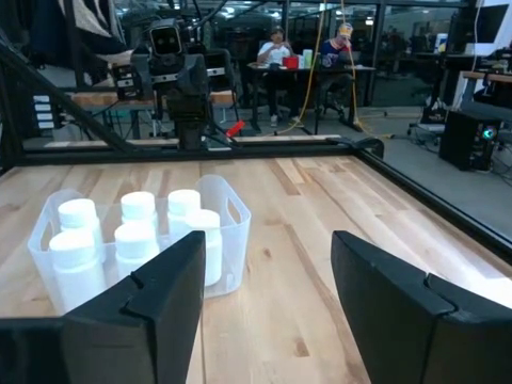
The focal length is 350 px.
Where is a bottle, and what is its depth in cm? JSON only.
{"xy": [78, 267], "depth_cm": 28.3}
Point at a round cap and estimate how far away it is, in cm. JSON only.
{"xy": [76, 209], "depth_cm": 29.3}
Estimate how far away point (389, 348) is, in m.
0.075
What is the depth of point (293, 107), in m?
4.476
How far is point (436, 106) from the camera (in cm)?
397.0
